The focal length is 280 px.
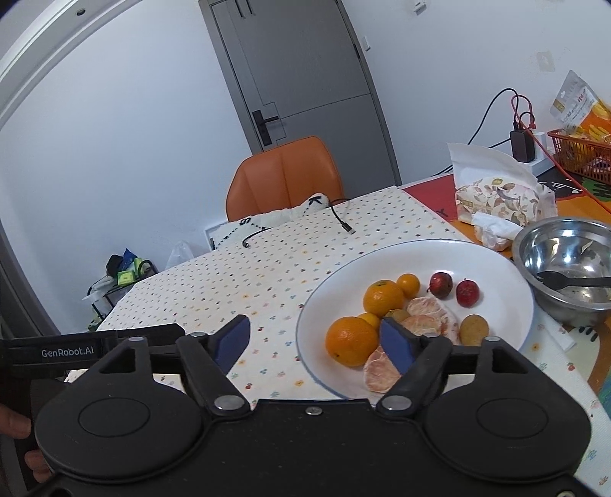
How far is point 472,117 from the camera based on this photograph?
2.789ft

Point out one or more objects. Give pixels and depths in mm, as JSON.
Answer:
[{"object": "wide white ceramic plate", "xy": [332, 290], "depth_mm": 295}, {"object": "big round orange", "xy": [351, 346], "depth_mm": 212}]

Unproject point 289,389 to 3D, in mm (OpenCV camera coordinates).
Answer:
(-22, 121, 232)

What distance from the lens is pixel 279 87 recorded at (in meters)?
1.553

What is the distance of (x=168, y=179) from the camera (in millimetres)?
1681

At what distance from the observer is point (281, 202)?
1071 mm

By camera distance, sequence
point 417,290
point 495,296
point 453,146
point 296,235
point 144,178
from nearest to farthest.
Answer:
point 495,296 → point 417,290 → point 453,146 → point 296,235 → point 144,178

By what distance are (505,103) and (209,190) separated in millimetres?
1700

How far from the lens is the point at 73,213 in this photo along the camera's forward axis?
1.622 meters

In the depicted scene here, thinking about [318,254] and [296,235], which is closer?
[318,254]

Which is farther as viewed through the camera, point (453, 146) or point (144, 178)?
point (144, 178)

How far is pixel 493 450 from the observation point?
35 millimetres

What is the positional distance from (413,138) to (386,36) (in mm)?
594

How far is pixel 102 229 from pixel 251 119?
1375 mm

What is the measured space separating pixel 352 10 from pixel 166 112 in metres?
1.355

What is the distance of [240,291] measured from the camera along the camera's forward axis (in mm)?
424

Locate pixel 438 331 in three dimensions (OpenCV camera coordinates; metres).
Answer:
(0.092, 0.059, 0.192)

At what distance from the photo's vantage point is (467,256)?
261 millimetres
